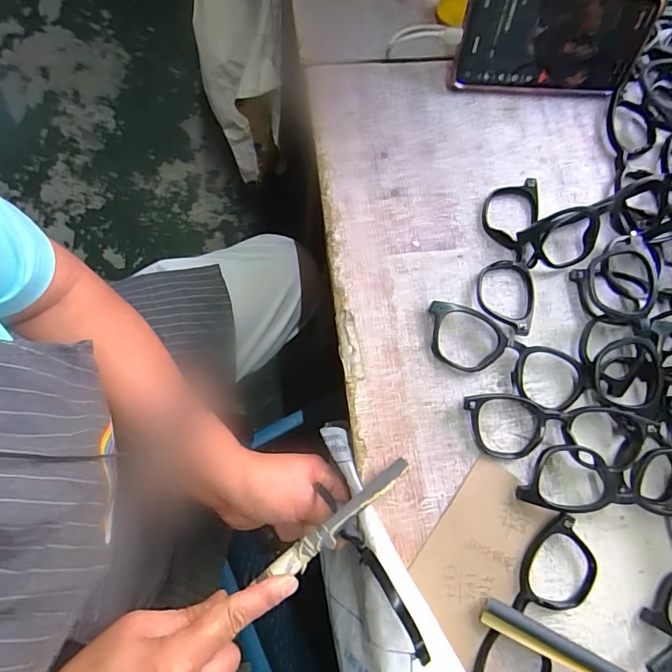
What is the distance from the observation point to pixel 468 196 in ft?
1.285

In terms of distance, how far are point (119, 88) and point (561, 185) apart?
1219 mm

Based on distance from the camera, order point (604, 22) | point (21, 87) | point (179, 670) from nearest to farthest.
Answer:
point (179, 670) → point (604, 22) → point (21, 87)

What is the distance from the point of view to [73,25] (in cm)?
121.8

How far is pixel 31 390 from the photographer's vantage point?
0.199m

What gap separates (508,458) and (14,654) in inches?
12.35

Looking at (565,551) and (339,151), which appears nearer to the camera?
(565,551)

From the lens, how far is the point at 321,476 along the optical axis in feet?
1.125

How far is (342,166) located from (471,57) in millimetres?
150

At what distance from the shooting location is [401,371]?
350 mm

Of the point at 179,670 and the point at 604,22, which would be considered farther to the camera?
the point at 604,22

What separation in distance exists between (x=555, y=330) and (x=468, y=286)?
0.265ft

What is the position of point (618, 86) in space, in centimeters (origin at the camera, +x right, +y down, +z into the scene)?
(26.3, -23.2, 41.6)

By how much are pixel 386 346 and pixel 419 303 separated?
0.046 meters

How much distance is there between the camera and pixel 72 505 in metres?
0.194

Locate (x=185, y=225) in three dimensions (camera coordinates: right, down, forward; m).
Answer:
(-0.390, -0.288, 1.133)

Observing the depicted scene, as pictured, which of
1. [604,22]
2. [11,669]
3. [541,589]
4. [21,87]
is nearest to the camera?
[11,669]

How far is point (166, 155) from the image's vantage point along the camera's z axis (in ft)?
3.814

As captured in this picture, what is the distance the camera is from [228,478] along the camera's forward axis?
12.32 inches

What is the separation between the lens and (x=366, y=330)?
354mm

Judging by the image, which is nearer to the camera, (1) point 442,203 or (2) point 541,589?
(2) point 541,589

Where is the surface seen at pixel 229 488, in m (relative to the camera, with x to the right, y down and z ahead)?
(-0.076, 0.108, 0.312)

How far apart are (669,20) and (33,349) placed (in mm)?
619
